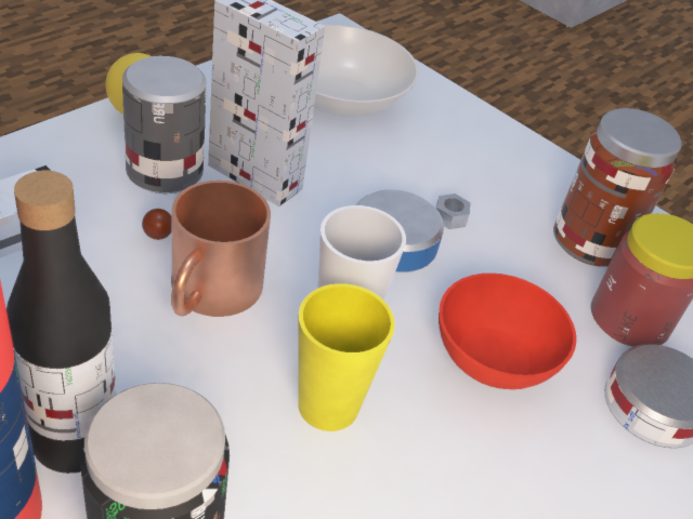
how far apart the bottle at (57,323) and point (217,97) Answer: Looks like 35.9 cm.
Give me the range from the camera to the bottle at (57,323). Answer: Roughly 49.7 cm from the viewpoint.
how far between the ball at (157,224) and the mug at (213,264) Answer: ~10.6 cm
